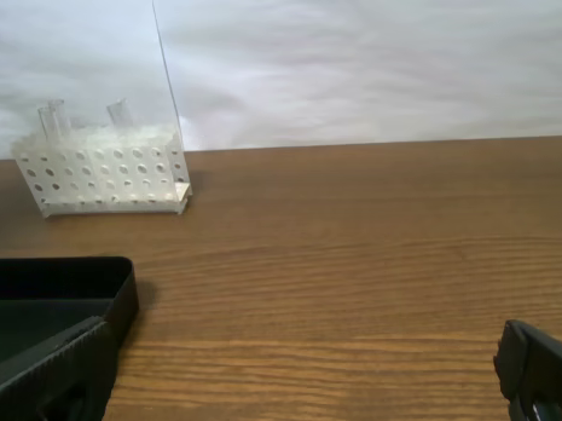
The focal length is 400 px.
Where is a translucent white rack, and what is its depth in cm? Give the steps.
Location: (109, 168)
Endpoints: (16, 159), (183, 154)
Size in the image = √((183 − 16)² + (159 − 154)²) = 167 px
Physical size ≈ 18.9 cm
Distance = focal length × physical size / size in the image = 400 × 18.9 / 167 = 45.3 cm
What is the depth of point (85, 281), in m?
0.343
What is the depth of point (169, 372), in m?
0.288
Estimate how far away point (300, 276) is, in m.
0.369
